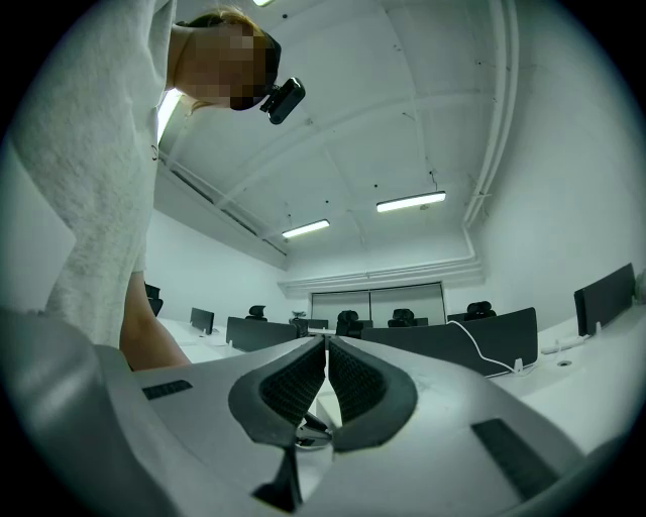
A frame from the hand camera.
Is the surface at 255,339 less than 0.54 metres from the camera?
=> No.
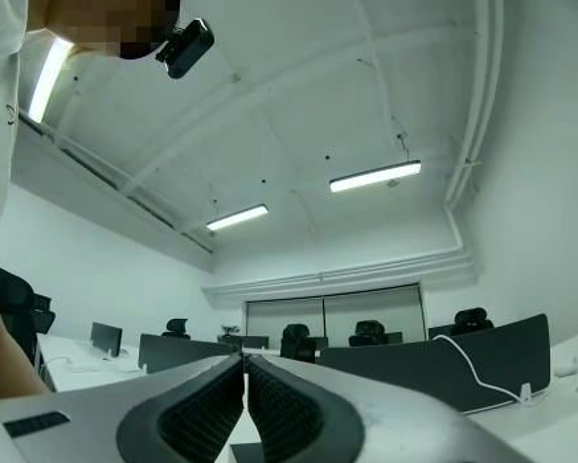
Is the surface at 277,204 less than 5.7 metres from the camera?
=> Yes.
